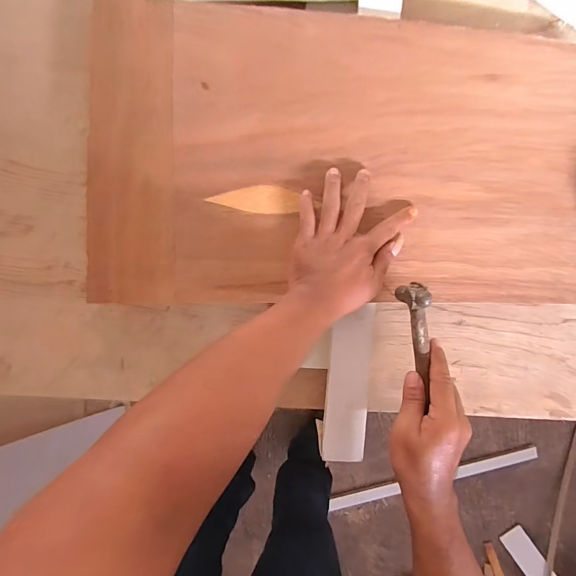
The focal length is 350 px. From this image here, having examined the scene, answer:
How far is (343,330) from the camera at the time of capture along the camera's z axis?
1.442ft

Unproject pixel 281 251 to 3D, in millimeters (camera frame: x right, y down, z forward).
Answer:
(-5, -42, 427)

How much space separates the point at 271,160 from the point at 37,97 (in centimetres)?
29.1

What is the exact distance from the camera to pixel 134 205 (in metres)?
0.42

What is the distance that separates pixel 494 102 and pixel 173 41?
38.0 cm

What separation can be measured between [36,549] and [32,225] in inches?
16.44

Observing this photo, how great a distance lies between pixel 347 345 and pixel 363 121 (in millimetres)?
273

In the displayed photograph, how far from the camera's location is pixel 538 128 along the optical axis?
1.379ft

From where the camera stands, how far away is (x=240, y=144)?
1.380 feet

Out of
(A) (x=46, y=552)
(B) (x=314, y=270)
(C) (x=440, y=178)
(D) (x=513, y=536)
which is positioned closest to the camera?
(A) (x=46, y=552)

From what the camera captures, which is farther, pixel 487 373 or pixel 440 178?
pixel 487 373

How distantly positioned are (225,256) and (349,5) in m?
0.34

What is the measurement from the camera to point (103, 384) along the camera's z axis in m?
0.48

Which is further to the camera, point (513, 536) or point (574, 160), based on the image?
point (513, 536)

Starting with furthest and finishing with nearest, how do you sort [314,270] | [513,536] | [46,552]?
[513,536], [314,270], [46,552]

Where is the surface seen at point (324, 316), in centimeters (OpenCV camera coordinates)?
(4.1, 3.0, 36.3)

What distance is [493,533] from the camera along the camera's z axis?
1.13m

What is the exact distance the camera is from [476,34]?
418 mm

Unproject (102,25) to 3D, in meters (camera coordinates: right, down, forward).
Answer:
(-0.195, -0.281, 0.417)

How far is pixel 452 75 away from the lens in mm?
418

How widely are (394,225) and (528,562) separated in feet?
4.53

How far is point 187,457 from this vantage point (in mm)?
203
